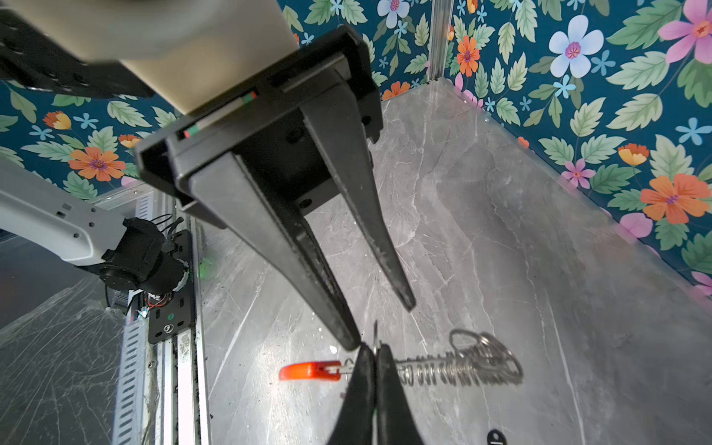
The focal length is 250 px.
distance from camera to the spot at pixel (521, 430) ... 0.314 metres
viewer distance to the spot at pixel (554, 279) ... 0.405 metres
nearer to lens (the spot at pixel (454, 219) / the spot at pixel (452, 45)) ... the spot at pixel (454, 219)
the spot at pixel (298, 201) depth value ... 0.133 metres
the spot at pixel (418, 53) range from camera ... 0.729 metres
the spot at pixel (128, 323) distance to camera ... 0.431 metres
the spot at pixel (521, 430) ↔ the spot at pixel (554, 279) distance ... 0.210 metres
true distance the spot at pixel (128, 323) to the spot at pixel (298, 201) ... 0.519 metres
